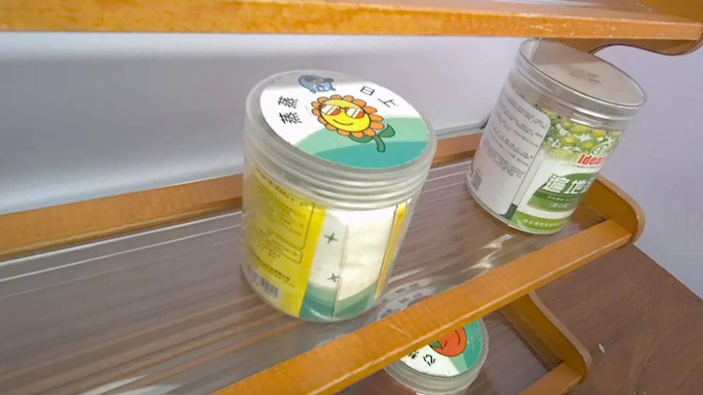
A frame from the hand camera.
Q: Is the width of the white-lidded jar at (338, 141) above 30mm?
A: yes
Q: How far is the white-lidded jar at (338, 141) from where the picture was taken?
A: 18.0cm
